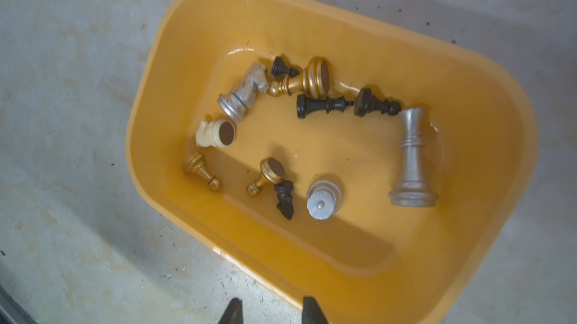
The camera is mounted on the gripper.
If you kept only the pixel columns with index below width / 2, would the silver queen near (411, 157) still be visible?
No.
Which direction, as seen by the camera, would carry the silver queen near (411, 157) away from the silver knight near (244, 93) rather than toward it: right or left?
Right.
